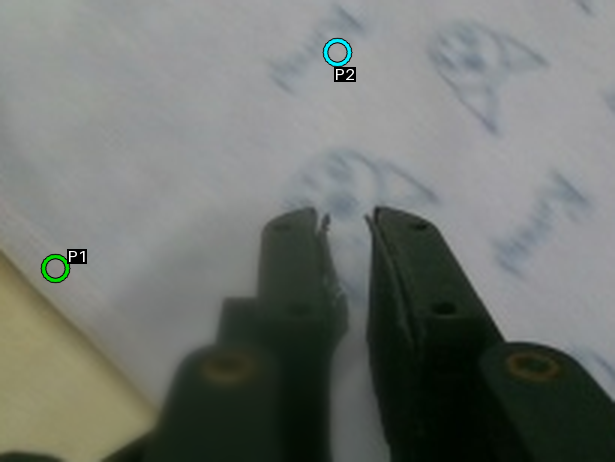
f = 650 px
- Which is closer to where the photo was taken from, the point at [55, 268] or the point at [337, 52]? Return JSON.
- {"answer": "point at [55, 268]"}
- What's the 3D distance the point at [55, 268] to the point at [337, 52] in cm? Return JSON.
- {"answer_cm": 8.4}
